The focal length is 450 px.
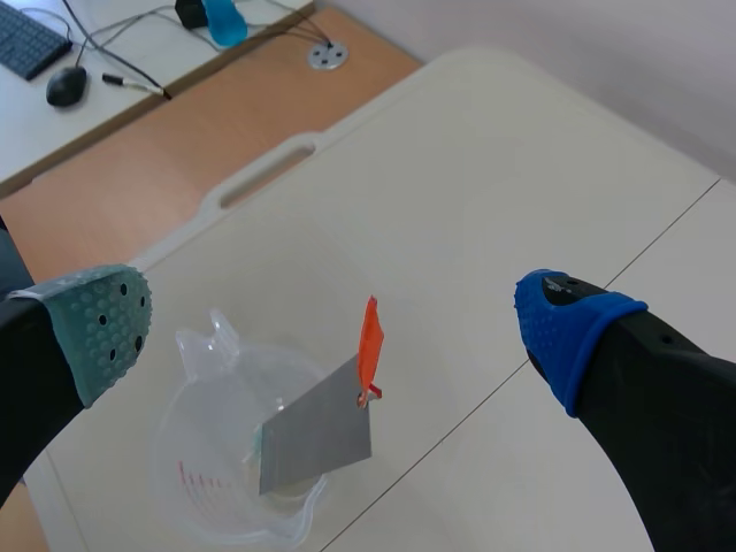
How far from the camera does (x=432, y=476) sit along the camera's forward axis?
0.286 metres

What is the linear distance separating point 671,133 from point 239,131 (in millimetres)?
620

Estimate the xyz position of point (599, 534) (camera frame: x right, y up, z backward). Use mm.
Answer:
(134, -155, -263)

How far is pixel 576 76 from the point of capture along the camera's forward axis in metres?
0.565

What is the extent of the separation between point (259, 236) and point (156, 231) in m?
0.370

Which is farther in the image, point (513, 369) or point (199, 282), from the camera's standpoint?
point (199, 282)

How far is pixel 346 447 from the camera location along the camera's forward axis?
18.8 centimetres

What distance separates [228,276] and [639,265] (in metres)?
0.321

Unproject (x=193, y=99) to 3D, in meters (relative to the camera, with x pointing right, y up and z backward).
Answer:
(-0.323, 0.312, -0.798)

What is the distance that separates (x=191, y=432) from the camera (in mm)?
242

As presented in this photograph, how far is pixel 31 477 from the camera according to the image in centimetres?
30.7

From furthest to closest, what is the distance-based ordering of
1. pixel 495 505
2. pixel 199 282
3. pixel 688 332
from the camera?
pixel 199 282
pixel 688 332
pixel 495 505

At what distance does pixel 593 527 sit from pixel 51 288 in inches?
11.93

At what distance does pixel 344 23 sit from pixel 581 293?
35.67 inches

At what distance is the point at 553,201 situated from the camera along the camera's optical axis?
0.370m

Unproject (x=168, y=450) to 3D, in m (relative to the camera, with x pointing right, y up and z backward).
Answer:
(-0.105, -0.090, -0.228)

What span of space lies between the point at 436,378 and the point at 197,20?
34.16 inches

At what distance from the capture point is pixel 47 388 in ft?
0.272

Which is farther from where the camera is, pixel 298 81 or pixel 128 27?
pixel 128 27

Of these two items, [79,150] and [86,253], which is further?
[79,150]

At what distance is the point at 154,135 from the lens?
767 mm

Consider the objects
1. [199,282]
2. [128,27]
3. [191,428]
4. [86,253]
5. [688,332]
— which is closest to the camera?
[191,428]

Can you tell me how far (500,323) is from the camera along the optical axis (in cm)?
32.8
